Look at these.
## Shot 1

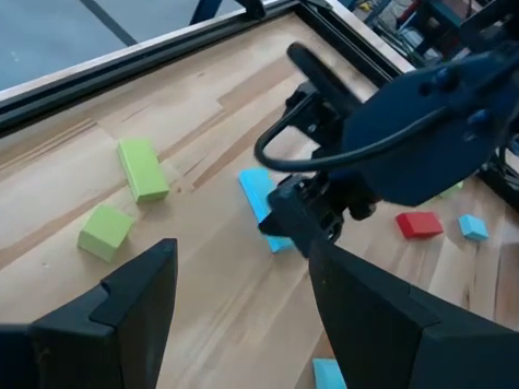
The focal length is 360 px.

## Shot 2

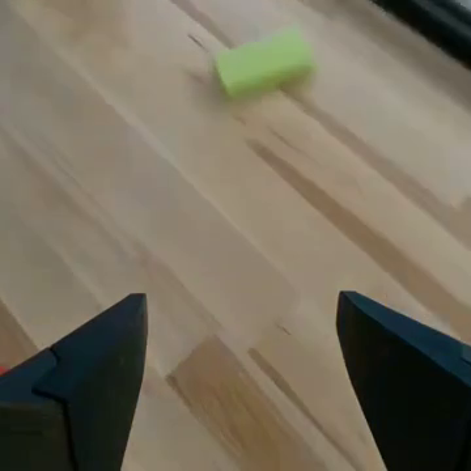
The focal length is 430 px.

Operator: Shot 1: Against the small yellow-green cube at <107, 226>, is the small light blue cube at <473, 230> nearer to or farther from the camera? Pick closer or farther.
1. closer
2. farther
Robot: 2
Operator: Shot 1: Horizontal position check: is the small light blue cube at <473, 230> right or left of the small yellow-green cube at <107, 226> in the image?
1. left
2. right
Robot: 2
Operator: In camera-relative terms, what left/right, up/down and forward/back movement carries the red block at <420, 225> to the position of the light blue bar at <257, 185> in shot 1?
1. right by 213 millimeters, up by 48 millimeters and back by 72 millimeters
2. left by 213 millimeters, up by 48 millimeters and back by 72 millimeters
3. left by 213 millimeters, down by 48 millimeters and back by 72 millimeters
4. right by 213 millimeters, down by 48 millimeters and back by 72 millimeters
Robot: 2
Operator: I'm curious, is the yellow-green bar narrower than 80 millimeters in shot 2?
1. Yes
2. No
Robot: 1
